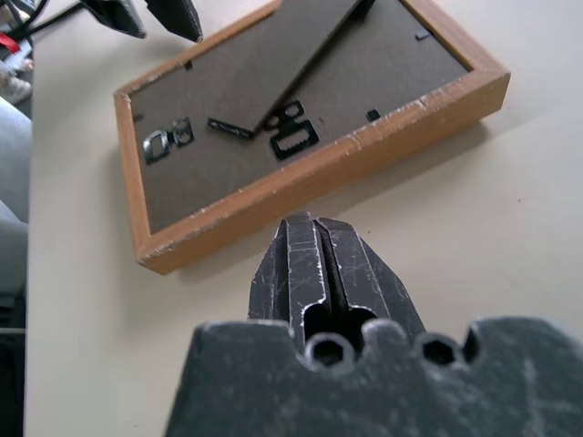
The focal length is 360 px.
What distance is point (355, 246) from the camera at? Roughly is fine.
I'd estimate 8 centimeters.
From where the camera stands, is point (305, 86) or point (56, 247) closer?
That would be point (305, 86).
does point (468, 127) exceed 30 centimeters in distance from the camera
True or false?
false
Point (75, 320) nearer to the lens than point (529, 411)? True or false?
false
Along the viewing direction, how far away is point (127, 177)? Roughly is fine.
Approximately 19 centimeters.
